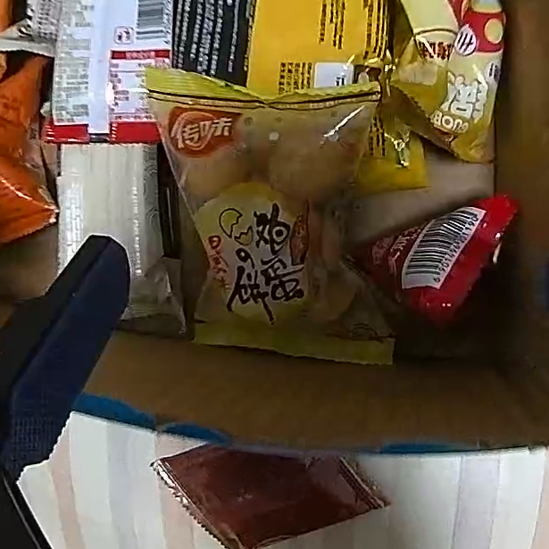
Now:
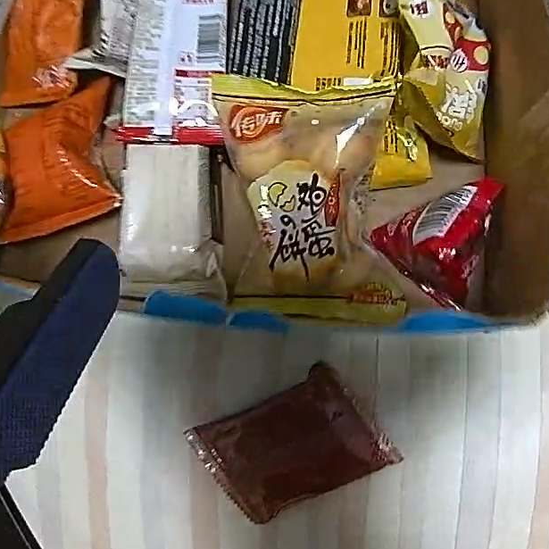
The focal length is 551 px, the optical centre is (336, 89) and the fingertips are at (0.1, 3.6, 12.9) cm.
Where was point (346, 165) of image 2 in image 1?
[316, 191]
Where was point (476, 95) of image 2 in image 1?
[486, 86]
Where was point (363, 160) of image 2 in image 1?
[339, 178]
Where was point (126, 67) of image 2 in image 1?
[55, 48]
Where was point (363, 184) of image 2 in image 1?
[342, 198]
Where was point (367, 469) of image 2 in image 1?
[350, 513]
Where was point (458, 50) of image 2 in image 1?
[464, 27]
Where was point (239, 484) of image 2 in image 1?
[214, 518]
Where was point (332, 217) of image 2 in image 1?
[300, 253]
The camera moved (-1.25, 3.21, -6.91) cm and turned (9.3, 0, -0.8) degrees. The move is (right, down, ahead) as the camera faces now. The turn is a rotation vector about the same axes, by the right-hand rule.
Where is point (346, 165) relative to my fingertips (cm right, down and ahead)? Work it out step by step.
Same point in image 1: (316, 191)
Lens distortion: small
Without the rotation = (316, 191) rotated by (-9.3, 0, 0.8) degrees = (313, 287)
Parallax in y = 287 - 165 = 122 px
Pixels from centre = 287 - 89 = 198 px
Depth = (focal length × move down - pixels from centre × move ahead) / parallax = (551 × 3.21 - 198 × (-6.91)) / 122 = (1768.71 - (-1368.18)) / 122 = 3136.89 / 122 = 25.7 cm
Right of the camera = (x - centre x) × depth / focal length = (346 - 336) × 25.7 / 551 = 0.5 cm
Down from the camera = (y - centre y) × depth / focal length = (165 - 89) × 25.7 / 551 = 3.5 cm
From the fingertips = (right, down, depth) - fingertips = (0.5, 3.5, 25.7) - (0.1, 3.6, 12.9) = (0.4, -0.1, 12.8) cm
Would the fingertips close on that exact spot? no
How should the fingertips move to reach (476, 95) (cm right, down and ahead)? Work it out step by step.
Same point in image 1: (486, 86)
Lens distortion: small
Without the rotation = (486, 86) rotated by (-9.3, 0, 0.8) degrees = (487, 178)
Parallax in y = 178 - 95 = 83 px
Pixels from centre = 178 - 89 = 89 px
Depth = (focal length × move down - pixels from centre × move ahead) / parallax = (551 × 3.21 - 89 × (-6.91)) / 83 = (1768.71 - (-614.99)) / 83 = 2383.7 / 83 = 28.7 cm
Right of the camera ≈ 7.5 cm
Down from the camera ≈ 0.3 cm
From the fingertips = (right, down, depth) - fingertips = (7.5, 0.3, 28.7) - (0.1, 3.6, 12.9) = (7.4, -3.3, 15.8) cm
Would the fingertips close on that exact spot? no
